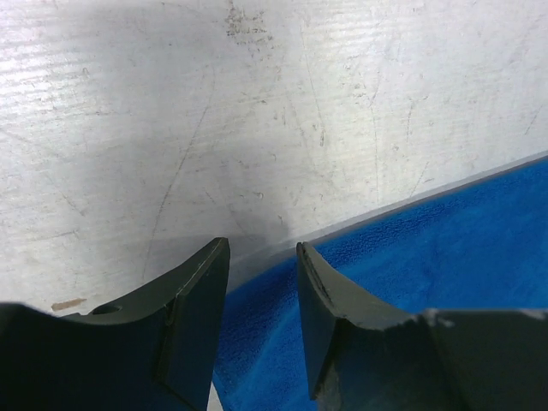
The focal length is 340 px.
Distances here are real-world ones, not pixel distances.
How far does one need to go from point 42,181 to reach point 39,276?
3.8cm

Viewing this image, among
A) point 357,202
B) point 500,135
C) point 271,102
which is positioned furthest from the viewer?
point 500,135

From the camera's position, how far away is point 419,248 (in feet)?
0.641

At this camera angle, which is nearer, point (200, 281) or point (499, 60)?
point (200, 281)

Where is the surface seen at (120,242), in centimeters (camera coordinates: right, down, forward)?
(-6.1, 1.3, 13.5)

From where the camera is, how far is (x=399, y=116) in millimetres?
165

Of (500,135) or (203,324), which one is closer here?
(203,324)

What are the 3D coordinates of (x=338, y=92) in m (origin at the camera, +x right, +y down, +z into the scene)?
(0.029, -0.052, 0.148)

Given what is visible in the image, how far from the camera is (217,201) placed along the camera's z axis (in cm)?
14.5

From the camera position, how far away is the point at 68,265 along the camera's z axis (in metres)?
0.131

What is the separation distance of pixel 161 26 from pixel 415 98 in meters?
0.121

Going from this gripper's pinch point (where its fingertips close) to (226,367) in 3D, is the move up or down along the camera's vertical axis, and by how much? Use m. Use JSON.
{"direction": "down", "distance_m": 0.063}

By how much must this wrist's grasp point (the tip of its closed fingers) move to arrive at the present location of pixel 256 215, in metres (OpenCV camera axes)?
(-0.002, -0.014, 0.005)

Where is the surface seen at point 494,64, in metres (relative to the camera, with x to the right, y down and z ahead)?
(0.118, -0.077, 0.177)

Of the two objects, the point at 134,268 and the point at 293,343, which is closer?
the point at 134,268

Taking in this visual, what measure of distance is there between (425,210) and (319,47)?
105 mm

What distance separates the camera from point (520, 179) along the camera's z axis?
0.209 m

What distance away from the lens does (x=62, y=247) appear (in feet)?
0.418

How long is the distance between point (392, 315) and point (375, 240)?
0.115m

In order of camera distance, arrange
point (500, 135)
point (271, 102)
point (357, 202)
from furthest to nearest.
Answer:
point (500, 135), point (357, 202), point (271, 102)

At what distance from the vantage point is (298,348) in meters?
0.187

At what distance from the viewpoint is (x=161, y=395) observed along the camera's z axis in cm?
7.2

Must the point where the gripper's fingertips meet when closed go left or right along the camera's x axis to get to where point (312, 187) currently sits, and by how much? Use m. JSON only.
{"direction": "right", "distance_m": 0.024}

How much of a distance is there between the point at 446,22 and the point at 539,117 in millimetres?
101

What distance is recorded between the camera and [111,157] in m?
0.123

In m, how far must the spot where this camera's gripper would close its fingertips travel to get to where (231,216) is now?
0.019

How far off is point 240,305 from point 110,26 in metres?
0.123
